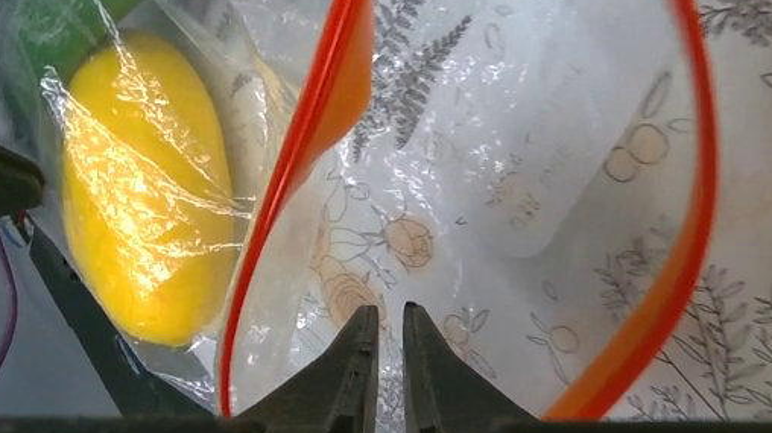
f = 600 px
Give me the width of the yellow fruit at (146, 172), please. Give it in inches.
I'd say 2.4 inches.
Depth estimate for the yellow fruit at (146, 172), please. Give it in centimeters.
The yellow fruit at (146, 172) sits about 20.5 centimeters away.
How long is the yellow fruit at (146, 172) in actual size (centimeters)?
Approximately 10.9 centimeters.
